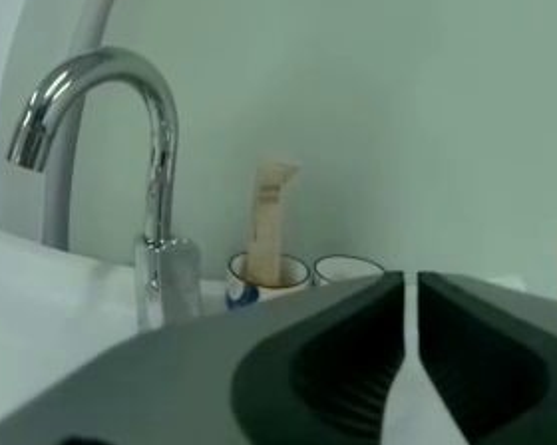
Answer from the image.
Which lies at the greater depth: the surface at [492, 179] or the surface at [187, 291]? the surface at [492, 179]
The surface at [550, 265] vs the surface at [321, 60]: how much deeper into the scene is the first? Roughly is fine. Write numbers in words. twelve centimetres
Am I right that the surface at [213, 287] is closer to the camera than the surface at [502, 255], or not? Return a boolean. true
